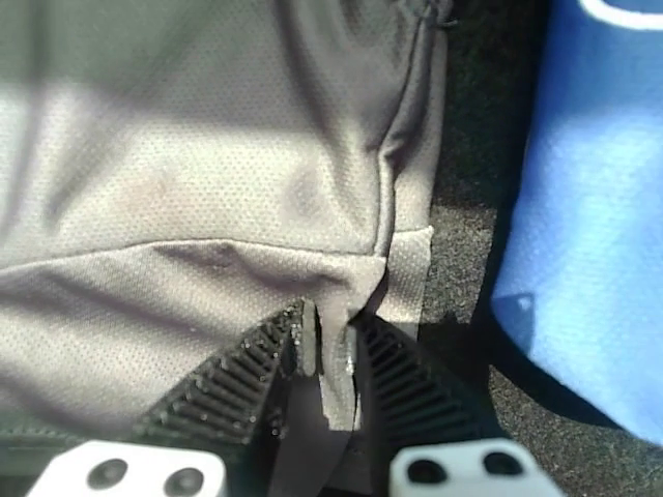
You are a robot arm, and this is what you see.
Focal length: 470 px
| distance from camera to the spot at column 71, row 475 | 7.1 cm |
| the spot at column 567, row 192 depth value | 9.4 cm |
| 3D distance between the spot at column 599, row 282 and the spot at column 239, row 212 | 8.3 cm |
| the spot at column 599, row 282 distance from viewpoint | 9.2 cm |
| the spot at column 526, row 92 camera depth | 12.9 cm |
| Euclidean distance the spot at column 567, row 192 to the spot at column 530, row 115 | 4.5 cm |
